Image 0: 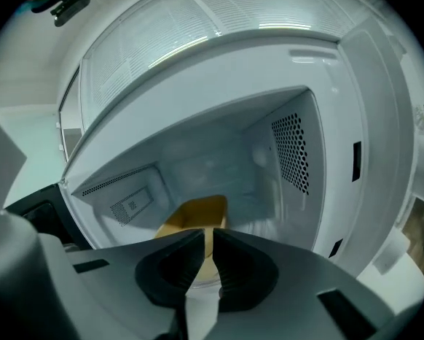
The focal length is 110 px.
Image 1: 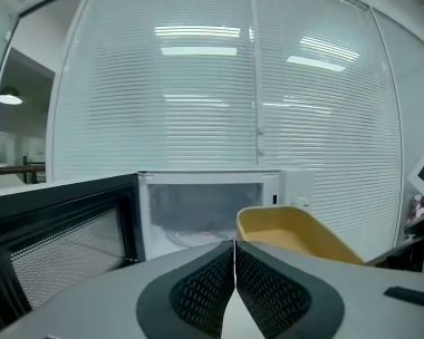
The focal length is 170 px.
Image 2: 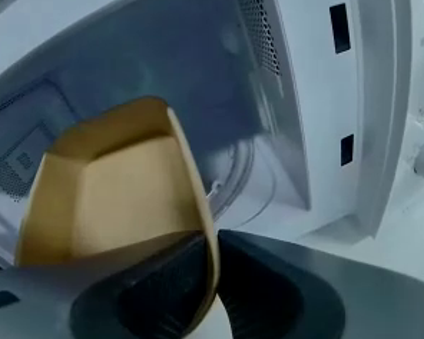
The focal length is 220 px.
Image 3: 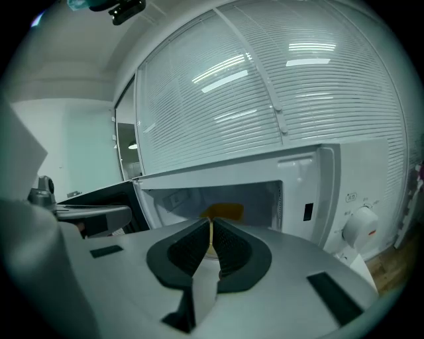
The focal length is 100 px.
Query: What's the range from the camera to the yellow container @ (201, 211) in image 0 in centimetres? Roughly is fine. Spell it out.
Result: twenty-four centimetres
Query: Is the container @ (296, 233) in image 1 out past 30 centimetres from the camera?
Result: nope
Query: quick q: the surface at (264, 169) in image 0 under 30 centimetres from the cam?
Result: yep
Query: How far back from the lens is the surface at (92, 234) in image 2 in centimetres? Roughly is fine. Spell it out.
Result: sixteen centimetres
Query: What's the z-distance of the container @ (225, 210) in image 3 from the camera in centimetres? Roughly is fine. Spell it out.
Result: thirty centimetres
